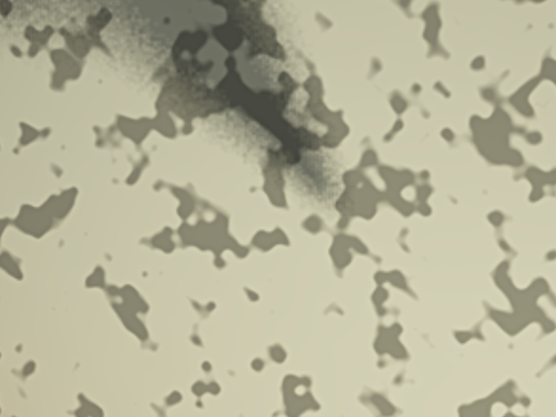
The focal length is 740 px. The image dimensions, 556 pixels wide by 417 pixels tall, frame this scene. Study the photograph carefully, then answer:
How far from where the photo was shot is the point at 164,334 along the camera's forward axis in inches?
7.08

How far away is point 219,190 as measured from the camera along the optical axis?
17.3 centimetres

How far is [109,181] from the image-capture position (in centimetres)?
17.8

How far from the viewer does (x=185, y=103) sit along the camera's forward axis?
6.78 inches

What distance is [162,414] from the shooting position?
7.18 inches

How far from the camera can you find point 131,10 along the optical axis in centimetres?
17.2

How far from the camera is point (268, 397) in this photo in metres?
0.176

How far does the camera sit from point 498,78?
15.8 cm

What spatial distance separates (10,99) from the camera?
0.181 meters
